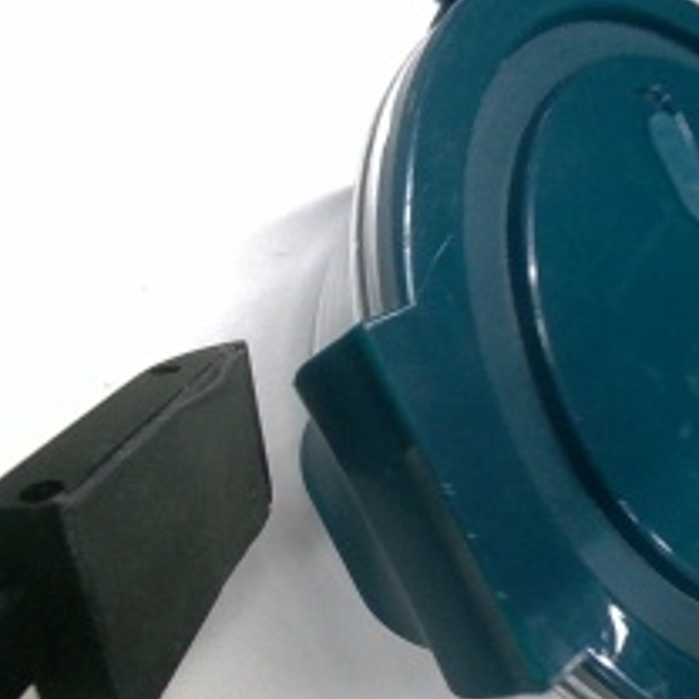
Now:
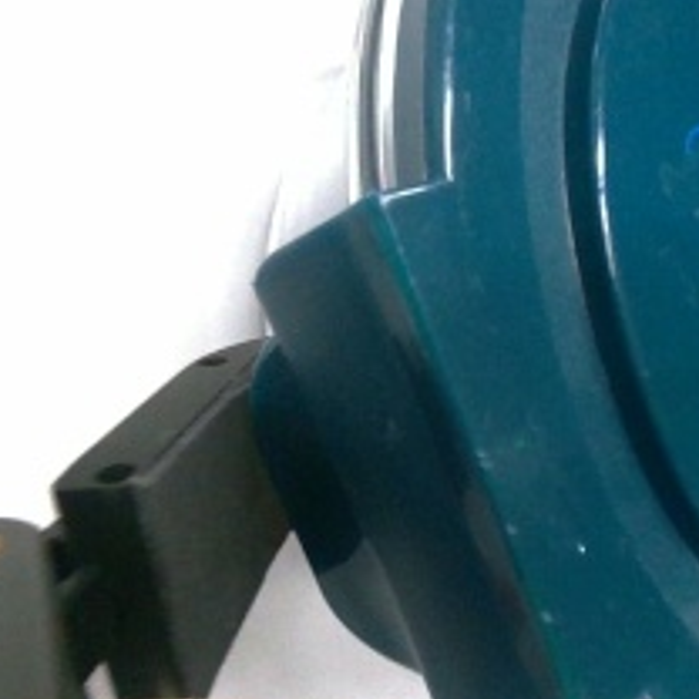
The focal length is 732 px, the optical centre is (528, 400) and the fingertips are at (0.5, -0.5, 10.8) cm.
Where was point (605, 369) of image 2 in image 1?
[547, 419]
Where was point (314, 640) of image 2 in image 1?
[371, 648]
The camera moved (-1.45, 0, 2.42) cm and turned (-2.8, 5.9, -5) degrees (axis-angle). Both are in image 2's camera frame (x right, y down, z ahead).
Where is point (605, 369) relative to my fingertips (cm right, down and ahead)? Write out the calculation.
In image 1: (547, 419)
Lens distortion: small
Corrected for the turn = (547, 419) rotated by (2.8, -5.9, 5) degrees = (471, 382)
Shift in x = 471 - 605 = -134 px
Pixels from centre = 471 - 528 = -57 px
Depth = (focal length × move right - pixels from centre × move ahead) / shift = (732 × (-1.45) - (-57) × 2.42) / (-134) = (-1061.4 - (-137.94)) / (-134) = -923.46 / (-134) = 6.9 cm
Right of the camera = (x - centre x) × depth / focal length = (605 - 528) × 6.9 / 732 = 0.7 cm
Down from the camera = (y - centre y) × depth / focal length = (369 - 400) × 6.9 / 732 = -0.3 cm
From the fingertips = (right, down, depth) - fingertips = (0.7, -0.3, 6.9) - (0.5, -0.5, 10.8) = (0.2, 0.2, -3.9) cm
Between the fingers? maybe
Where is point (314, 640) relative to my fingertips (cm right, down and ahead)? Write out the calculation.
In image 1: (371, 648)
Lens distortion: small
Corrected for the turn = (371, 648) rotated by (2.8, -5.9, 5) degrees = (273, 597)
Shift in y = 597 - 640 = -43 px
Pixels from centre = 597 - 400 = 197 px
Depth = (focal length × move down - pixels from centre × move ahead) / shift = (732 × 0 - 197 × 2.42) / (-43) = (0 - 476.74) / (-43) = -476.74 / (-43) = 11.1 cm
Right of the camera = (x - centre x) × depth / focal length = (314 - 528) × 11.1 / 732 = -3.2 cm
Down from the camera = (y - centre y) × depth / focal length = (640 - 400) × 11.1 / 732 = 3.6 cm
From the fingertips = (right, down, depth) - fingertips = (-3.2, 3.6, 11.1) - (0.5, -0.5, 10.8) = (-3.7, 4.1, 0.3) cm
Between the fingers? no
